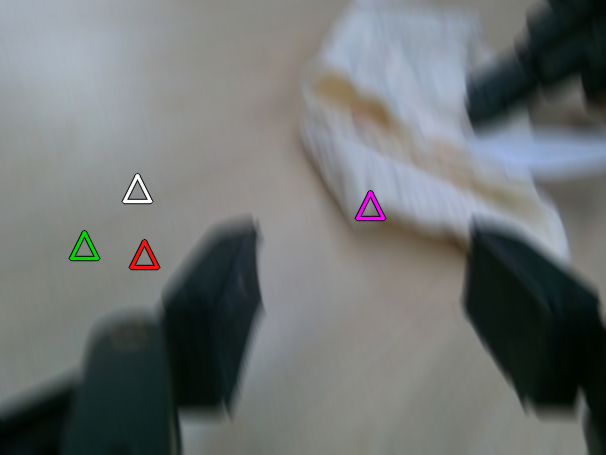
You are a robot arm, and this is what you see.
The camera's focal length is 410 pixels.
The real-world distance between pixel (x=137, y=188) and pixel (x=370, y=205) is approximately 10.3 cm.
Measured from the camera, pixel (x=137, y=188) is 18.3 cm away.
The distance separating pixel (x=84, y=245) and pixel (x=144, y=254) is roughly 2.2 cm.
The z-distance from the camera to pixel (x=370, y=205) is 18.9 cm.
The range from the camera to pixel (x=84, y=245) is 16.2 cm.
